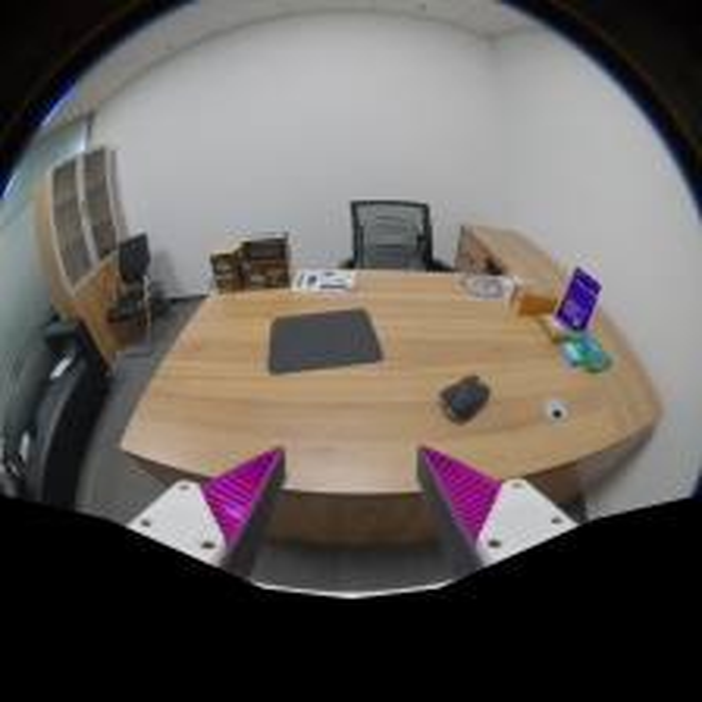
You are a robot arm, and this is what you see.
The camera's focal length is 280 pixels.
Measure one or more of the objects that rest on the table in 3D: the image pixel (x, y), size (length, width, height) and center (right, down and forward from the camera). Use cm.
1. black computer mouse: [462, 399]; [10.8, 7.2, 4.8]; [22.4, 9.1, 48.7] cm

